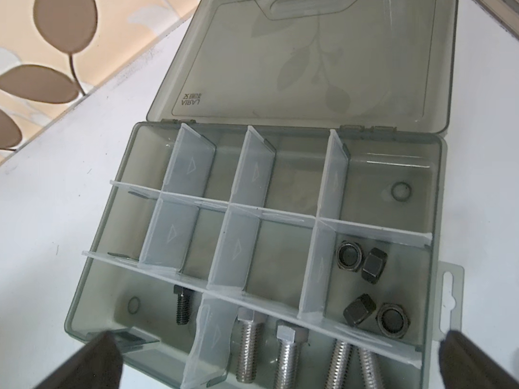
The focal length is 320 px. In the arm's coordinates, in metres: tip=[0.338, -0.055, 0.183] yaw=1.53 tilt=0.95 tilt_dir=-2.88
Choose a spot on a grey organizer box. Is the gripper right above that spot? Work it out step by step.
Grey organizer box: at (437, 193)
Where the gripper would land: (349, 334)
Gap right in the image ≈ 0.061 m
Gap up in the image ≈ 0.076 m
Image right, in the arm's axes = (cos(yaw), sin(yaw)) = (cos(1.53), sin(1.53)) = (0.041, 0.999)
Image up, in the arm's axes = (-sin(yaw), cos(yaw)) = (-0.999, 0.041)
Move = gap right × image right + gap up × image up = 0.061 × (0.041, 0.999) + 0.076 × (-0.999, 0.041) = (-0.073, 0.064) m
New position = tip + move = (0.338, -0.055) + (-0.073, 0.064) = (0.265, 0.009) m
Length of the move = √((-0.073)² + 0.064²) = 0.097 m
Lined up (within 0.02 m)? 0.097 ≥ 0.02, so no
